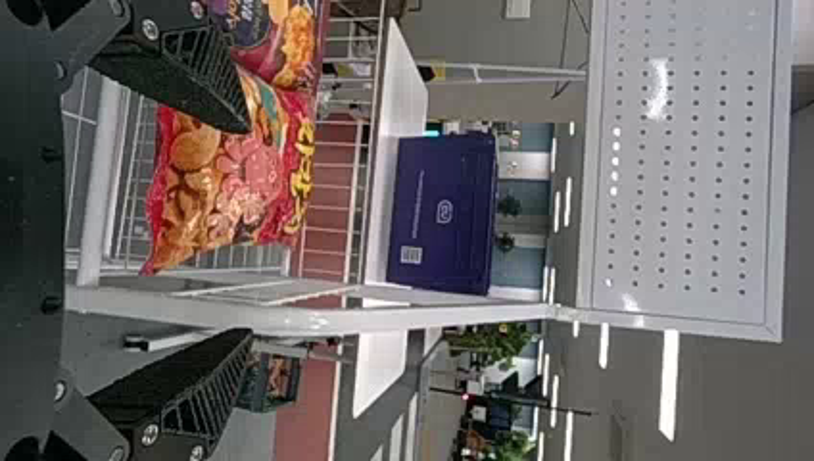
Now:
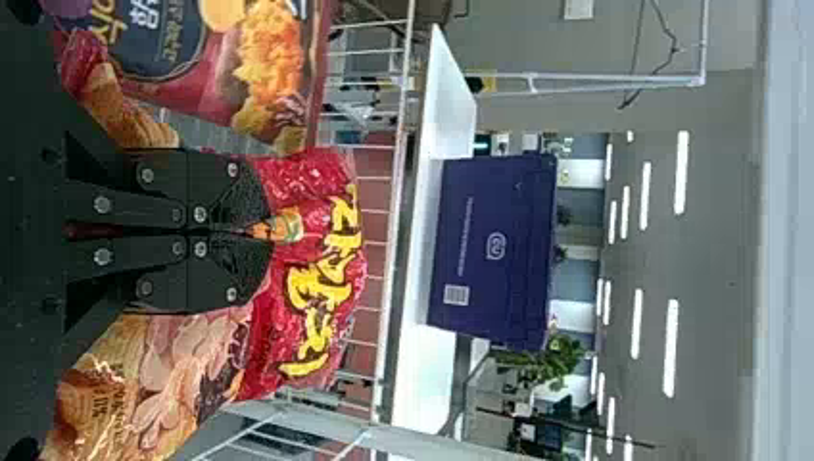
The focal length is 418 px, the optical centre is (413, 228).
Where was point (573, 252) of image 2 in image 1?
[520, 241]
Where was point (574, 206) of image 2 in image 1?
[523, 197]
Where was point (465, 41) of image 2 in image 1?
[418, 33]
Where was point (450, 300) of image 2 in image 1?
[406, 259]
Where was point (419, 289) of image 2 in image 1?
[379, 248]
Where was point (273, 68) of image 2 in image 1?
[299, 47]
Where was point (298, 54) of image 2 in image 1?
[311, 40]
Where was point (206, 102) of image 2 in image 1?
[264, 64]
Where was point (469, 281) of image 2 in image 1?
[422, 242]
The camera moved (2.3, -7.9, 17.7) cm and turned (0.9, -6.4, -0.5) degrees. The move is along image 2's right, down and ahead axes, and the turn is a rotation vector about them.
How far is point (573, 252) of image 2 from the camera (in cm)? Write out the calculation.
In image 1: (520, 241)
Lens distortion: small
Without the rotation = (520, 241) rotated by (-0.9, 6.4, 0.5) degrees = (571, 249)
Shift in y = 249 - 252 = -3 px, too small to triangulate
Estimated depth ≈ 822.9 cm
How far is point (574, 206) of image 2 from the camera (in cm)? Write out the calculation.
In image 1: (523, 197)
Lens distortion: small
Without the rotation = (523, 197) rotated by (-0.9, 6.4, 0.5) degrees = (575, 204)
Shift in y = 204 - 206 = -2 px, too small to triangulate
Estimated depth ≈ 825.0 cm
